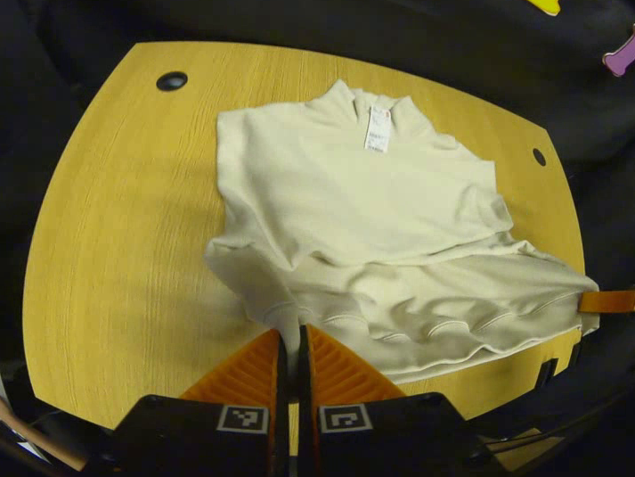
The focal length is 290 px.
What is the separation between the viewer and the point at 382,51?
34.4 centimetres

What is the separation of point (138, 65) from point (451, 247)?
511mm

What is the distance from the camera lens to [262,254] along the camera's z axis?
226 mm

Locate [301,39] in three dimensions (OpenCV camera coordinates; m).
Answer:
(-0.018, -0.336, 0.329)

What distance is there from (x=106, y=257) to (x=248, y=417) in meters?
0.24

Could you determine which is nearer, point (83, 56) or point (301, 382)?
point (301, 382)

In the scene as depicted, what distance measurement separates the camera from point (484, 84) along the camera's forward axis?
0.38 meters

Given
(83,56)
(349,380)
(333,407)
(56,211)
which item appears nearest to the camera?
(333,407)

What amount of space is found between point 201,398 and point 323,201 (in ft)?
0.72

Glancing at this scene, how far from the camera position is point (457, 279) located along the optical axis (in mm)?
273

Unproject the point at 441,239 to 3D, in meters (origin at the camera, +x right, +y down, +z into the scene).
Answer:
(0.133, 0.003, 0.285)

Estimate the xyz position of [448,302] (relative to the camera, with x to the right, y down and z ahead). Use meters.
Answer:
(0.131, 0.075, 0.258)

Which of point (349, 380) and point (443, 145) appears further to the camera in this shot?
point (443, 145)

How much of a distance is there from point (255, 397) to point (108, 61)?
1.943ft

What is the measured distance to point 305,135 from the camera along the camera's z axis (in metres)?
0.29

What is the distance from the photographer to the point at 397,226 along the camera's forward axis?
0.924ft

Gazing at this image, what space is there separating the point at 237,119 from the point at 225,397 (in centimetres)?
30.0

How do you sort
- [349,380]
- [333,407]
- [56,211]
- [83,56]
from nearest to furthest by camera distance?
[333,407]
[349,380]
[56,211]
[83,56]

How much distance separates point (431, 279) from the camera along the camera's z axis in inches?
10.63

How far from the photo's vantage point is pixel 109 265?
0.22 meters

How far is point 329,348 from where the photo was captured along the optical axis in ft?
0.39

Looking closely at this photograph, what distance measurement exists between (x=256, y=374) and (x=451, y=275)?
0.24 metres

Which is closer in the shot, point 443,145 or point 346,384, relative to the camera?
point 346,384
